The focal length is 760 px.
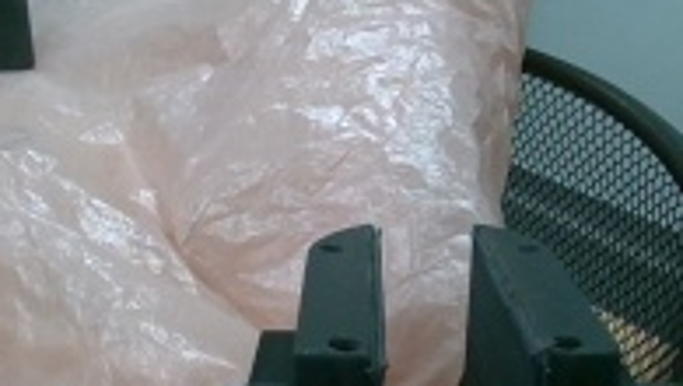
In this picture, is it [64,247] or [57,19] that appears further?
[57,19]

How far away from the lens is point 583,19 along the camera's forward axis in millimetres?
1661

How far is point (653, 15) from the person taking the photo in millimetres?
1534

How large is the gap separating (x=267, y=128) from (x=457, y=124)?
43mm

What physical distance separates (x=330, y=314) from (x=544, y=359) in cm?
2.3

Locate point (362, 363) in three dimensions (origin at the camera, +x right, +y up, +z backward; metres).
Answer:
(0.002, -0.017, -0.075)

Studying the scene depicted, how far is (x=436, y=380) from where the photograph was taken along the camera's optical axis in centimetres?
11.7

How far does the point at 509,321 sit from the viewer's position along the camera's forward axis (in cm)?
8.3

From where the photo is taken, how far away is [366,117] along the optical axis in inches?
6.65

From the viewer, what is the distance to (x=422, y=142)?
0.16m

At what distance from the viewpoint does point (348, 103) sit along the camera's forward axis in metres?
0.17

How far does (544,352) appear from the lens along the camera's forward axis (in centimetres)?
7.4

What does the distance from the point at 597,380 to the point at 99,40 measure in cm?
17.8

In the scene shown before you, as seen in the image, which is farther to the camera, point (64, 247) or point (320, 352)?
point (64, 247)

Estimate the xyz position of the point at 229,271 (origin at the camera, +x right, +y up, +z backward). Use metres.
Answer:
(-0.024, -0.017, -0.163)

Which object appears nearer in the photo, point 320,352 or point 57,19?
point 320,352

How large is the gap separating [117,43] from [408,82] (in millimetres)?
86

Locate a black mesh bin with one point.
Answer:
(635, 205)
